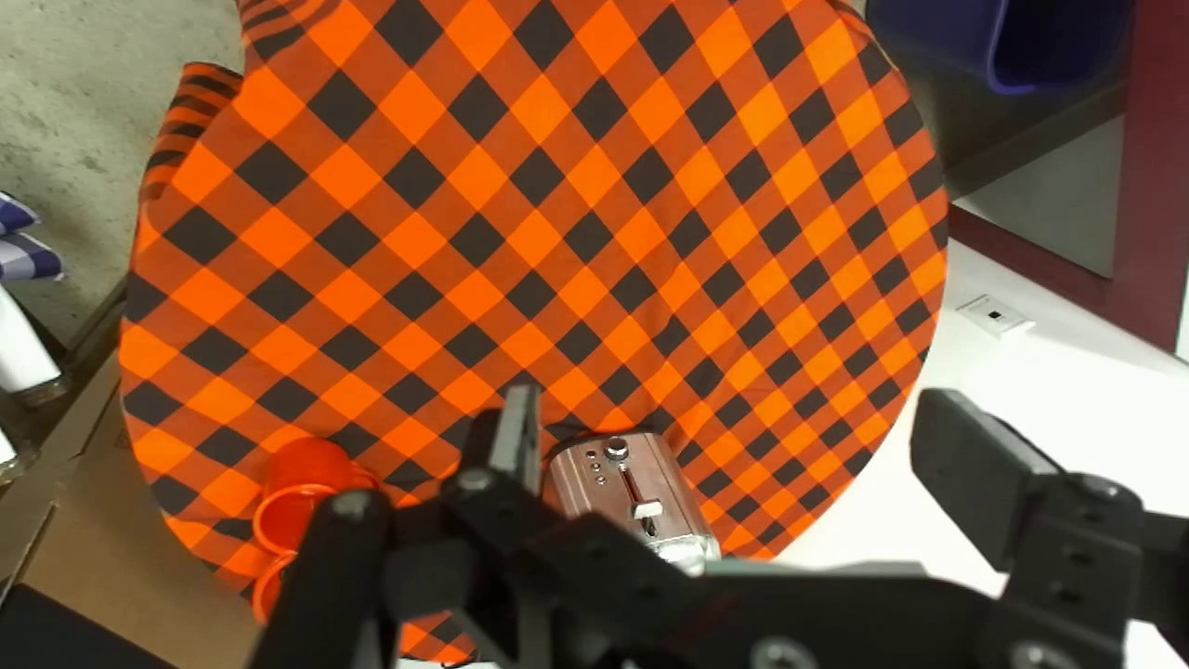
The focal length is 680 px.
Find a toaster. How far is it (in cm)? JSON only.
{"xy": [613, 477], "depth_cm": 75.3}
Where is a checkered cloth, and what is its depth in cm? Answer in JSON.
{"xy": [592, 198], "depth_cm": 65.7}
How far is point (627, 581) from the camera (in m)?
0.087
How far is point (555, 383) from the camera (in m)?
0.757
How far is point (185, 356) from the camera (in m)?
0.625
